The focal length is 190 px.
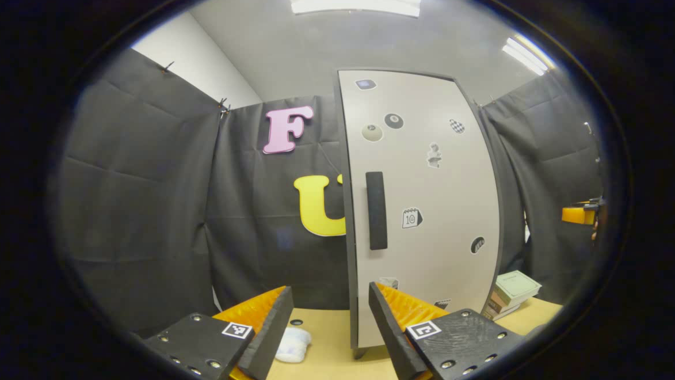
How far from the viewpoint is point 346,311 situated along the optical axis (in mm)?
748

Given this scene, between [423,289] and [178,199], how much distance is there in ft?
3.506

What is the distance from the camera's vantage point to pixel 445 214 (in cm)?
34.7

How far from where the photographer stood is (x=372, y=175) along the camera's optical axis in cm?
36.7

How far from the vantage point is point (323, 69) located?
1981mm

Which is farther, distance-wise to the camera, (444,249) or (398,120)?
(398,120)

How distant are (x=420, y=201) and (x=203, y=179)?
3.560 ft

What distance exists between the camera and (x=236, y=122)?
1036 mm

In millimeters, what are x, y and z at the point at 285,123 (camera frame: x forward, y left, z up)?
(1019, 310, 459)

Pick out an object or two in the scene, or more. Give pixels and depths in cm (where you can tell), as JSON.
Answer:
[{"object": "crumpled white wad", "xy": [293, 344]}, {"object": "table", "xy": [332, 358]}, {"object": "grey cabinet", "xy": [424, 215], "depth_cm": 35.2}]

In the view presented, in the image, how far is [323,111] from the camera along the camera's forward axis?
3.434 ft

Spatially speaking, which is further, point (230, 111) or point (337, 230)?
point (230, 111)

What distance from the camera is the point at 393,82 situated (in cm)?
41.9

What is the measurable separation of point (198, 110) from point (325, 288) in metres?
1.403

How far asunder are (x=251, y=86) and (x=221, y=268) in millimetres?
2742

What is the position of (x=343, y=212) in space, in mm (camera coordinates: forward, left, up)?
(864, -30, -122)

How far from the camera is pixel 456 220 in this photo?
0.342 m

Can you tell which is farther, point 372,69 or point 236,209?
point 236,209
